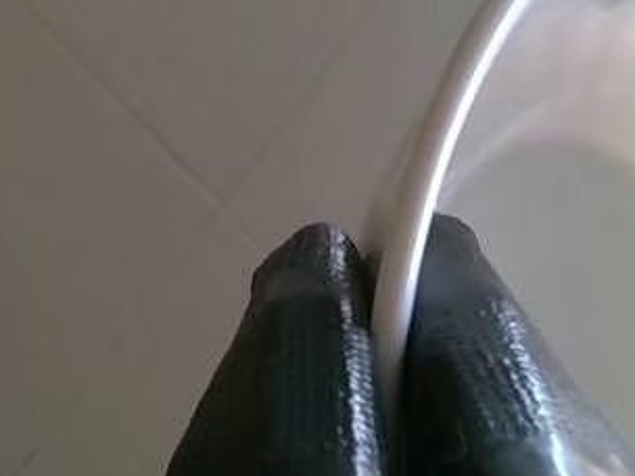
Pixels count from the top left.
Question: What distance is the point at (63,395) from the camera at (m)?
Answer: It's about 0.511 metres away.

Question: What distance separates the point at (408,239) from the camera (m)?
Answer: Roughly 0.073 metres from the viewpoint.

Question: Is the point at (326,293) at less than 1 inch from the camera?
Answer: no

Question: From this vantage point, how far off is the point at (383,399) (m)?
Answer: Depth: 0.070 metres.

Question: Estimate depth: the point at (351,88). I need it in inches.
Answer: Roughly 15.3 inches.

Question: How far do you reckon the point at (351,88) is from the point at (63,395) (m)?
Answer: Roughly 0.264 metres in a straight line.

